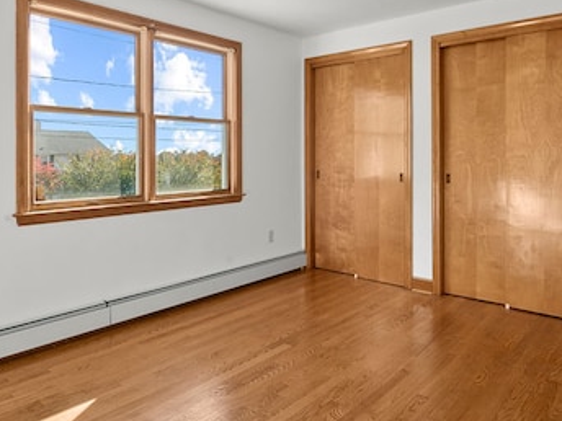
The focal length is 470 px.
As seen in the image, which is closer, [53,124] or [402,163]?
[53,124]

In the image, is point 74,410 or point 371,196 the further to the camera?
point 371,196

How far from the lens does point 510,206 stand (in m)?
3.84

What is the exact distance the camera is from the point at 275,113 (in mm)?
4759

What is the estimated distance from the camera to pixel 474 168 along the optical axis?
3.99 meters

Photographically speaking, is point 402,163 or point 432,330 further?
point 402,163

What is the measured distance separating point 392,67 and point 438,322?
232cm

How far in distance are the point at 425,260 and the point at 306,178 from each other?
1.52 m

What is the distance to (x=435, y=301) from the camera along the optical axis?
410 cm

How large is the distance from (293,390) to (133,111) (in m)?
2.27

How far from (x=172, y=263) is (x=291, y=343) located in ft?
4.15

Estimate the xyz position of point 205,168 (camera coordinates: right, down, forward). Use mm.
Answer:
(-684, -385, 4229)

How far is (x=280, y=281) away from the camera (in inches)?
186

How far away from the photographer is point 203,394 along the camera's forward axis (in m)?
2.51

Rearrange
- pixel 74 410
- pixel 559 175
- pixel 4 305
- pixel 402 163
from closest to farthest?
pixel 74 410 < pixel 4 305 < pixel 559 175 < pixel 402 163

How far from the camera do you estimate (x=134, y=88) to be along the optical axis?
3.54 metres

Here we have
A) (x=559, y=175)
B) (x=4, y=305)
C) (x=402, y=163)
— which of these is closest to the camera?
(x=4, y=305)

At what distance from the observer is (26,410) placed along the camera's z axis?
2364 mm

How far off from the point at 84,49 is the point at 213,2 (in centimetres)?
116

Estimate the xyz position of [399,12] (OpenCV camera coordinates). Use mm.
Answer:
(1051, -1771, 4088)

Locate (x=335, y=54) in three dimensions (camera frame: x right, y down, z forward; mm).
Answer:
(558, -1606, 4740)

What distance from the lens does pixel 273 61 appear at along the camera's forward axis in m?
4.69

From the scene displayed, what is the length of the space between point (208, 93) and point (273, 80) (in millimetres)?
838
